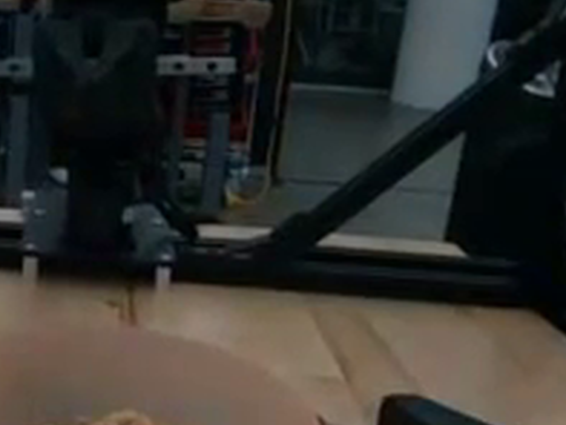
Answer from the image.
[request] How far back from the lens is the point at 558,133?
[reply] The camera is 79.3 cm from the point at 558,133.
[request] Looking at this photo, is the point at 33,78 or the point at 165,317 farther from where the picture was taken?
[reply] The point at 165,317 is farther.
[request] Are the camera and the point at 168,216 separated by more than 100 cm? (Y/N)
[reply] N.
